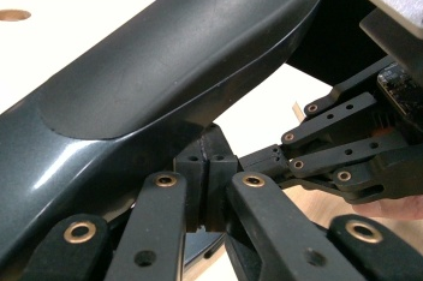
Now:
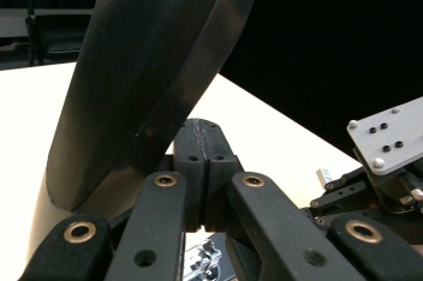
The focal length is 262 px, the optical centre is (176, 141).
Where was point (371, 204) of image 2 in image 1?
[388, 131]
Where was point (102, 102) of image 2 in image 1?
moved
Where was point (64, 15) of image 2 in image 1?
out of view
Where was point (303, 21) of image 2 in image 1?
out of view
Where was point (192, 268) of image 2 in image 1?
hidden
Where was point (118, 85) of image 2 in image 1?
moved
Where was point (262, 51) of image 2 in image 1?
out of view
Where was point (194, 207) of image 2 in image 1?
on the gripper
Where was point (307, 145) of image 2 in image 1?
[281, 79]
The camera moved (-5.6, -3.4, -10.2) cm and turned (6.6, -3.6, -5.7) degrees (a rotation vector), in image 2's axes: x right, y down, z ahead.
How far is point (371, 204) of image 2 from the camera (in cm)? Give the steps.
Match in image 1: (388, 131)
Lens distortion: small
With the camera's turn undone = (388, 131) rotated by (-6.6, 3.6, 5.7) degrees = (417, 185)
Parallax in x = 417 - 371 = 46 px
Pixels from centre = 417 - 176 = 241 px
Depth = (focal length × move right - pixels from centre × move ahead) / parallax = (262 × (-5.6) - 241 × (-10.2)) / 46 = (-1467.2 - (-2458.2)) / 46 = 991 / 46 = 21.5 cm
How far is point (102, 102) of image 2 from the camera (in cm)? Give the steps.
Match in image 1: it moved, so can't triangulate
Depth ≈ 8.0 cm
